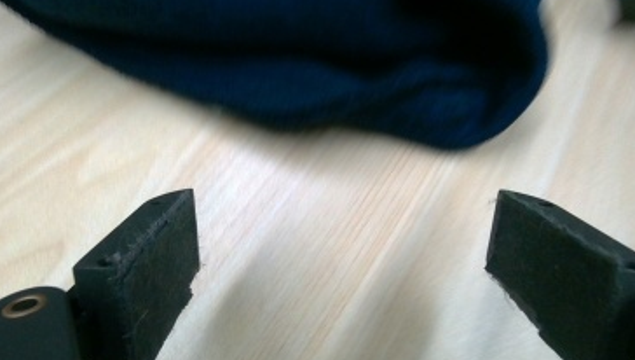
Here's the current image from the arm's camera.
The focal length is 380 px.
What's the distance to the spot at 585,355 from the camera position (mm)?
approximately 70 millimetres

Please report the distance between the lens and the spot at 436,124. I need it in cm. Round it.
approximately 14 centimetres

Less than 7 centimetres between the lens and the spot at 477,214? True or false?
false

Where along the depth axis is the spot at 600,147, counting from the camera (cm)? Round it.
approximately 16 centimetres

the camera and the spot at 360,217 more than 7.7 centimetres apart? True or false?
true

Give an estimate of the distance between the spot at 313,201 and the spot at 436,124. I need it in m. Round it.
approximately 0.05 metres

